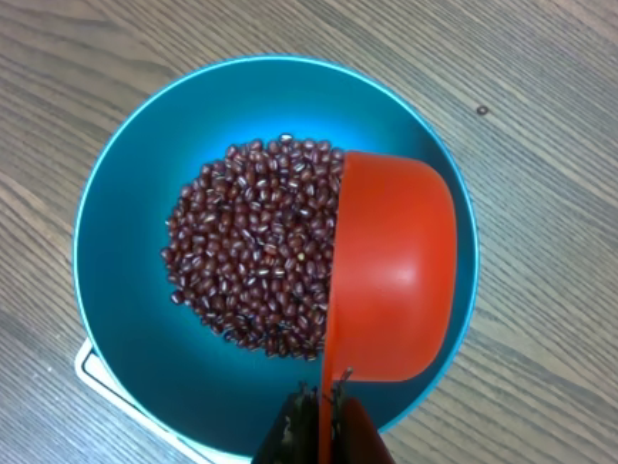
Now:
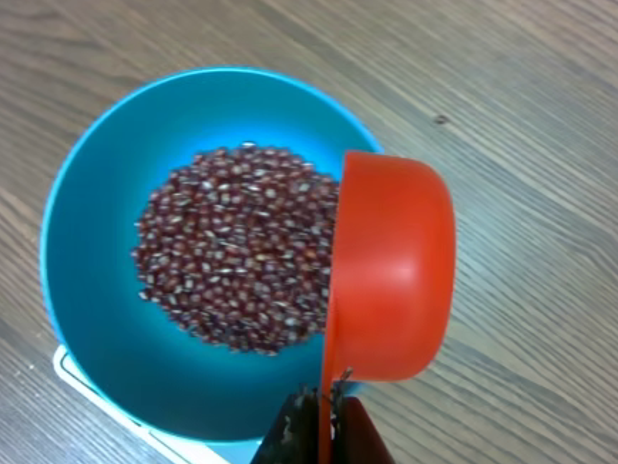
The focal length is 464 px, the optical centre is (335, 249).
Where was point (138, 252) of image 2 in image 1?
[169, 252]
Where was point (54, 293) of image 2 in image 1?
[88, 301]
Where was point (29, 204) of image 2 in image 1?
[42, 197]
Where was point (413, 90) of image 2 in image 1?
[453, 78]
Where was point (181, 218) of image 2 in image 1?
[215, 216]
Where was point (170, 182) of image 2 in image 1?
[202, 178]
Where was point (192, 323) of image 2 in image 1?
[227, 327]
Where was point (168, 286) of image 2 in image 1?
[201, 289]
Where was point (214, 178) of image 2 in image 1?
[249, 174]
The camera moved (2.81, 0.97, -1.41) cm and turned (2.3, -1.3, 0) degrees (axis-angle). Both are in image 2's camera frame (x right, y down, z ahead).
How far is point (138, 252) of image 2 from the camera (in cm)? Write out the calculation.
In image 1: (169, 252)
Lens distortion: small
Without the rotation = (169, 252) rotated by (-2.3, 1.3, 0) degrees = (181, 271)
Shift in x = 181 - 138 = 43 px
Pixels from centre = 181 - 335 = -154 px
Depth = (focal length * move right - pixels from centre * move ahead) / shift = (464 * 2.81 - (-154) * (-1.41)) / 43 = (1303.84 - 217.14) / 43 = 1086.7 / 43 = 25.3 cm
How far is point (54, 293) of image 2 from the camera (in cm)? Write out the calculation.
In image 1: (88, 301)
Lens distortion: small
Without the rotation = (88, 301) rotated by (-2.3, 1.3, 0) degrees = (100, 319)
Shift in x = 100 - 54 = 46 px
Pixels from centre = 100 - 335 = -235 px
Depth = (focal length * move right - pixels from centre * move ahead) / shift = (464 * 2.81 - (-235) * (-1.41)) / 46 = (1303.84 - 331.35) / 46 = 972.49 / 46 = 21.1 cm
